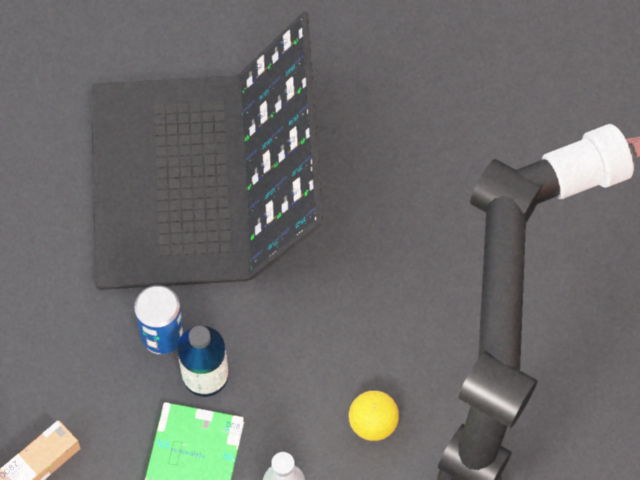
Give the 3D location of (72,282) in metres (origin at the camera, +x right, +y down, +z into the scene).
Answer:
(-0.382, 0.066, 3.161)

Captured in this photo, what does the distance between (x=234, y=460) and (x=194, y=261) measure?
0.324m

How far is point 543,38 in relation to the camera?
3.335 meters

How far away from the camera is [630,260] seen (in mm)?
3175

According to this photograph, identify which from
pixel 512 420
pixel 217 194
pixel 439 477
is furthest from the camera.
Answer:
pixel 217 194

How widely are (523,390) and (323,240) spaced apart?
0.610 m

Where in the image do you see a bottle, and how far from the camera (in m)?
(203,361), 2.972 m

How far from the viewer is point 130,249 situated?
124.82 inches

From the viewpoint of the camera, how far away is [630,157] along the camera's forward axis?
2.892 meters

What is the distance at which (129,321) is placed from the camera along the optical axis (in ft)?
10.285

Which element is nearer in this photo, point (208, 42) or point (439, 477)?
point (439, 477)

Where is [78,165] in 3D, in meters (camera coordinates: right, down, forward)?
(-0.382, -0.118, 3.243)

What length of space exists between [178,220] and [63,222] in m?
0.181

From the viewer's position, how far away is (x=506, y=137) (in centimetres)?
326.2

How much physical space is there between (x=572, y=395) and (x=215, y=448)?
0.543m

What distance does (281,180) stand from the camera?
3103mm

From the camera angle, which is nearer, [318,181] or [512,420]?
[512,420]

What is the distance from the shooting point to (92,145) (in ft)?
10.646
